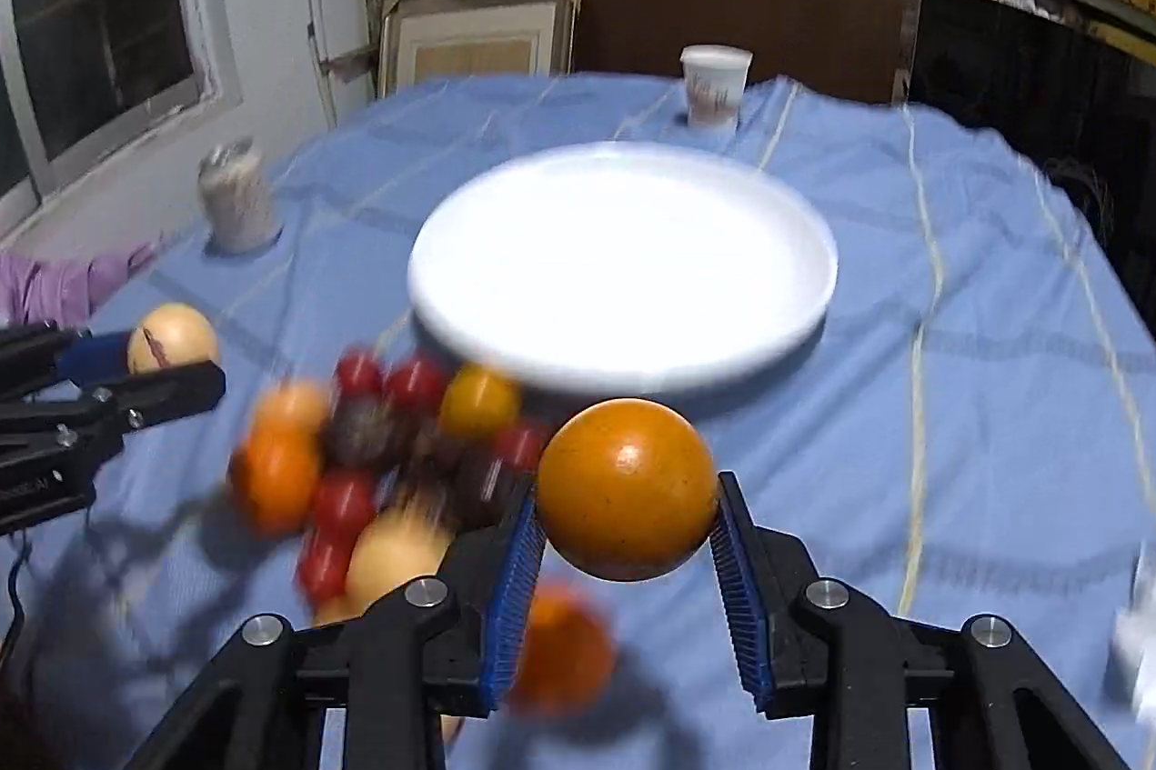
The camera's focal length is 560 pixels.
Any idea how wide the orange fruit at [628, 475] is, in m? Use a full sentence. The breadth of the orange fruit at [628, 475] is about 0.035 meters.
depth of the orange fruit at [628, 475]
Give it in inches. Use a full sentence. From where the picture was taken, the orange fruit at [628, 475] is about 4.0 inches away.
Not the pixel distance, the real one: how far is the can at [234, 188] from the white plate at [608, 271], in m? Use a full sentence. Measured point to point, the can at [234, 188] and the white plate at [608, 271] are 0.321 meters apart.
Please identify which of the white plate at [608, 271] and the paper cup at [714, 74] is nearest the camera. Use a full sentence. Of the paper cup at [714, 74] and the white plate at [608, 271], the one nearer the lens is the white plate.
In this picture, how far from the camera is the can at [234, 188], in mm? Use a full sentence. The range from the camera to the can at [234, 188] is 363 millimeters.
